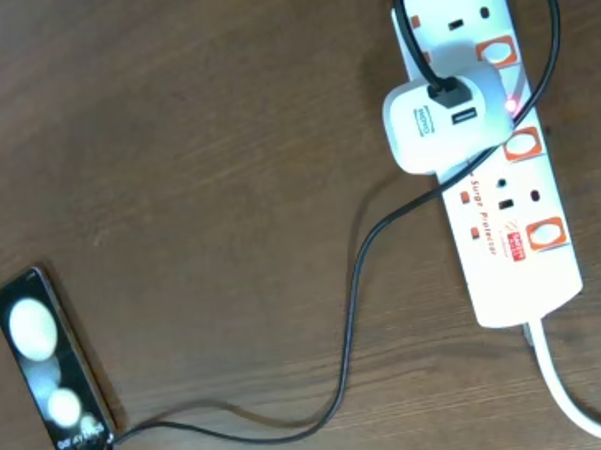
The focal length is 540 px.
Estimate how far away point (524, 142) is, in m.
0.311
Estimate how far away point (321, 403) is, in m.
0.399
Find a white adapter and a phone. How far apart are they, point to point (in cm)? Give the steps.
White adapter: at (442, 131), depth: about 28.9 cm
Phone: at (25, 302), depth: about 46.6 cm
Gap across the image: about 36.0 cm
Depth gap = 46.6 - 28.9 = 17.7 cm
Total distance = sqrt(gap across the image^2 + depth gap^2) = sqrt(36.0^2 + 17.7^2) = 40.1 cm
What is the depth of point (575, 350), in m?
0.339
